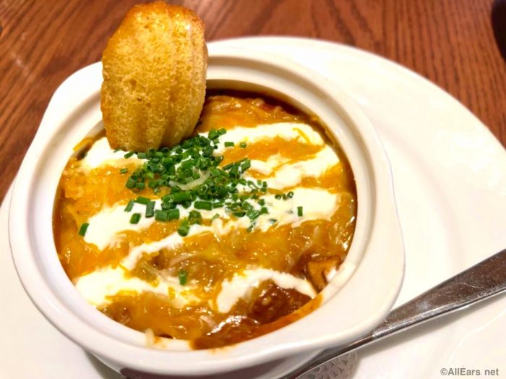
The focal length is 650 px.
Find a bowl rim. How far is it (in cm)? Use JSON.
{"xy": [249, 347], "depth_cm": 19.9}
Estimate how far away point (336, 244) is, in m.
0.237
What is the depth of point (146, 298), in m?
0.224
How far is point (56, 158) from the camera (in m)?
0.251
